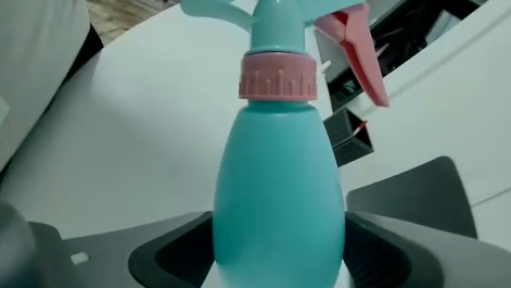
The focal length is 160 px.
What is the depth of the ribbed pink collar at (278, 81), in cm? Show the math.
True size ≈ 2.2 cm
Endpoints: (278, 51), (278, 100)
Size in pixels = 100 − 51 = 49 px
Distance = focal length × true size / size in pixels = 160 × 2.2 / 49 = 7.2 cm
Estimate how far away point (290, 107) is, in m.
0.07
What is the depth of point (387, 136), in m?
0.55
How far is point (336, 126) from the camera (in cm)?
33.9
